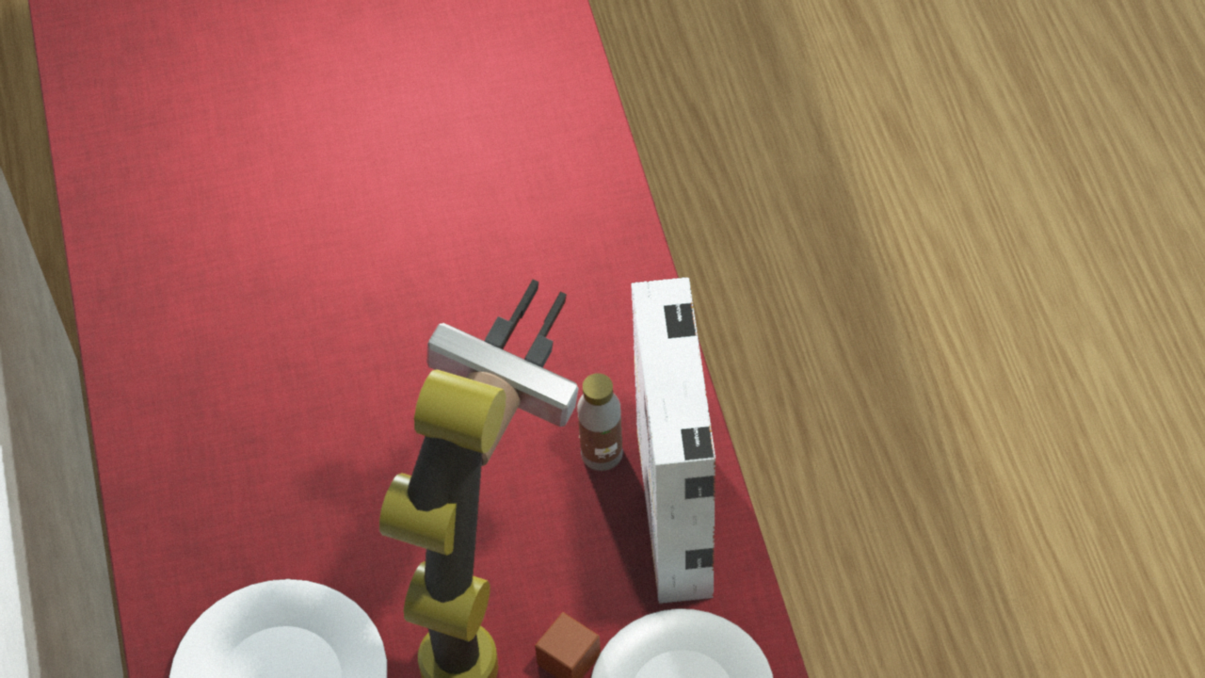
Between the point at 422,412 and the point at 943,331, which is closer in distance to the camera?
the point at 422,412

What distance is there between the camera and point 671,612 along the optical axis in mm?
2331

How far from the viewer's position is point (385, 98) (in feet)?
8.938

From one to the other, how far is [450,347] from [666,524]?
0.863ft

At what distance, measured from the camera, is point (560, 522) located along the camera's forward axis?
2.409 meters

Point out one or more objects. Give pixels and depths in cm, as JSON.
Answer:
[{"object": "box", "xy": [674, 440], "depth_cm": 214.3}]

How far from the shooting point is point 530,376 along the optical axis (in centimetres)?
217.9

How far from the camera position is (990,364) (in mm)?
3446

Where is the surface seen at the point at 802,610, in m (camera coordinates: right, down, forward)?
(0.272, 0.370, 3.236)

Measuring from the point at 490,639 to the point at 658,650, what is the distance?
0.165 meters

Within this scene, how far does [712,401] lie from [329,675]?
0.491m

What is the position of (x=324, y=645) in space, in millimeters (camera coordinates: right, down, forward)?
(-273, 301, 2336)

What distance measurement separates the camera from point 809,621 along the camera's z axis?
127.01 inches

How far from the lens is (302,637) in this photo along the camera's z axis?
234.1 cm

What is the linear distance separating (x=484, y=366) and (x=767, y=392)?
1301mm

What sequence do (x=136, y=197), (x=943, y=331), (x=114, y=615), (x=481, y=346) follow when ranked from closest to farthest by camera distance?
(x=481, y=346), (x=136, y=197), (x=114, y=615), (x=943, y=331)

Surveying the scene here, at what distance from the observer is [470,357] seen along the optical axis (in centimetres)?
218.3

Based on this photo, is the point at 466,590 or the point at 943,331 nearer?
the point at 466,590
